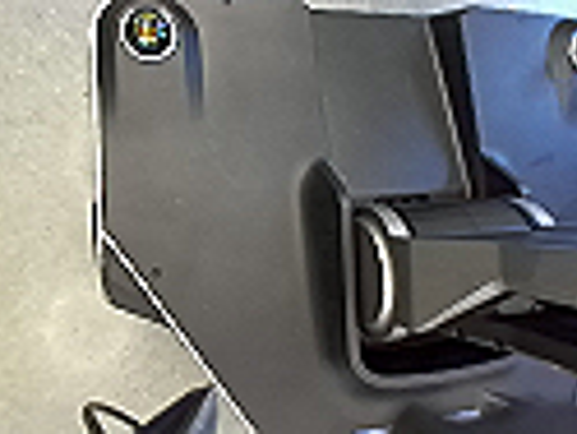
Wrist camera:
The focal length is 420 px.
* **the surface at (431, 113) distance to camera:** 0.52m.
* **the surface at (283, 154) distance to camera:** 0.43m.
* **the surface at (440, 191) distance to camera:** 0.51m.
